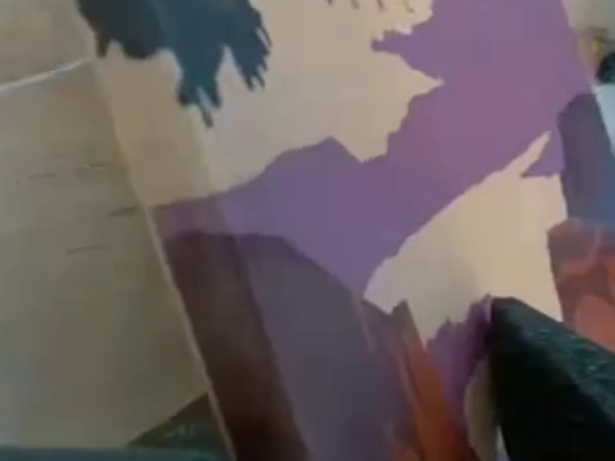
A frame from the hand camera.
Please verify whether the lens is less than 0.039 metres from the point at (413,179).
No
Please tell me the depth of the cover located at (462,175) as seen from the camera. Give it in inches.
Roughly 4.1 inches from the viewpoint.
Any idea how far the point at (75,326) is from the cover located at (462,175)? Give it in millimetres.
That's roughly 69 millimetres.
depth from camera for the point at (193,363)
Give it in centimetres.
Depth: 11.7 centimetres.
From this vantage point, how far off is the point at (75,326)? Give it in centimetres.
The point at (75,326) sits about 10.7 centimetres away.
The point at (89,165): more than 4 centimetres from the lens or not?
Yes
